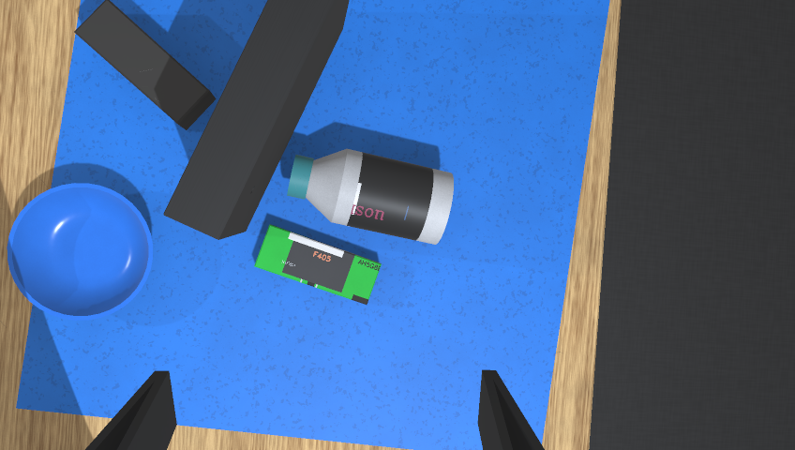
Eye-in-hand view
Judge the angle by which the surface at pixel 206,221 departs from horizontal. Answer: 0 deg
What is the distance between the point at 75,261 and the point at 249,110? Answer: 9in
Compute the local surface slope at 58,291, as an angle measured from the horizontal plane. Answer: 45 deg
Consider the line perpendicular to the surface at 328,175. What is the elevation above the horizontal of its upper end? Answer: 56 deg
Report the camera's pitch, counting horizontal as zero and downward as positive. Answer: 82 deg
